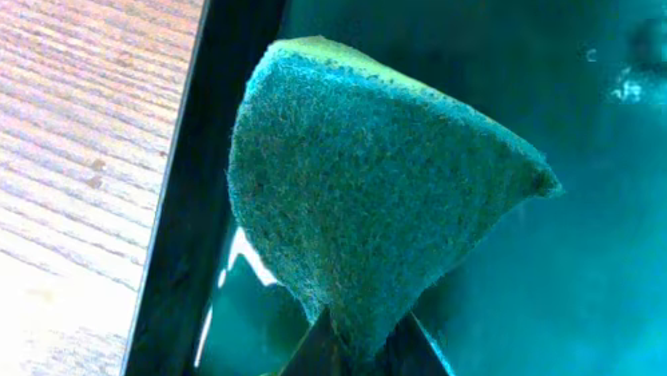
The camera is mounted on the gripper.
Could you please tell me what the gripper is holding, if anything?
The gripper is holding a green and yellow scouring sponge.
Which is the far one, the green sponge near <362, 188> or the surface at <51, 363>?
The surface at <51, 363>.
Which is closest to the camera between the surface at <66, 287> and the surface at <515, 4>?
The surface at <515, 4>.
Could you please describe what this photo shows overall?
A sponge with a rough green face and a thin yellow layer along one edge is seen close up above a glossy teal surface. Dark gripper tips are visible at the bottom of the view. On the left there is a dark border and a pale surface with wood-like grain.
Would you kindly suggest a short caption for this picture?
Gripper pinching a green scouring sponge
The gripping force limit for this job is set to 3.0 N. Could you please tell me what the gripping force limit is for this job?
The gripping force limit is 3.0 N.
